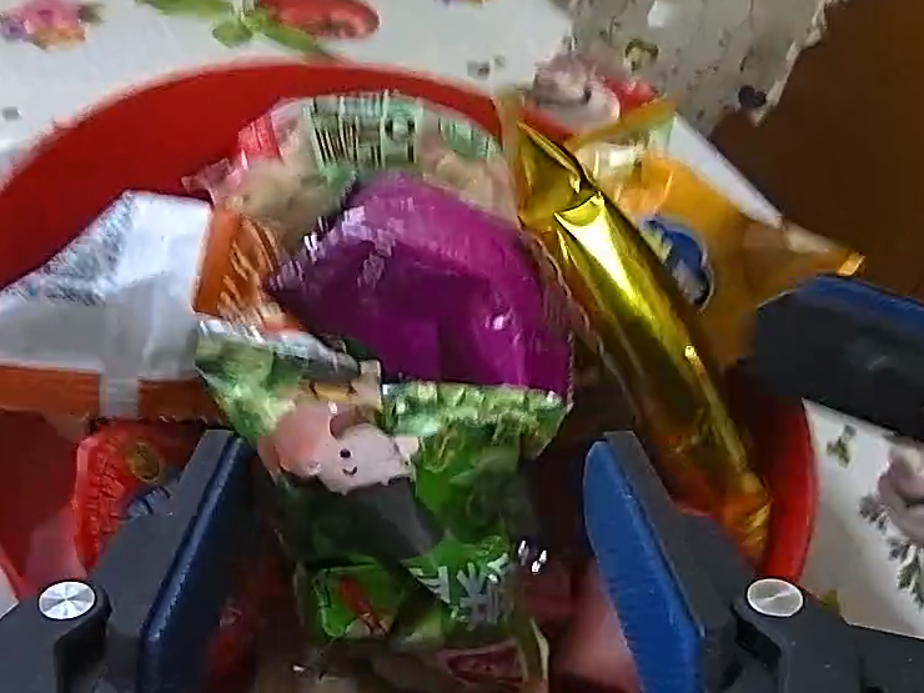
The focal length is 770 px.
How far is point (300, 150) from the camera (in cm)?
20.6
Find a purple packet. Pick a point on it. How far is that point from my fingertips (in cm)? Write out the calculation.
Where the fingertips would meet: pixel (410, 456), depth ≈ 13.1 cm
Purple packet: pixel (413, 276), depth ≈ 15.3 cm
Forward = object depth - fingertip depth = 15.3 - 13.1 = 2.2 cm
Right of the fingertips ≈ 0.1 cm
Down from the fingertips ≈ -3.1 cm
Straight-line distance = √(forward² + right² + down²) = √(2.2² + 0.1² + (-3.1)²) = 3.8 cm
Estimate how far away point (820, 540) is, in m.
0.22
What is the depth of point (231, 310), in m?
0.14
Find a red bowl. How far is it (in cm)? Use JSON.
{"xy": [150, 135], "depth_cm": 20.9}
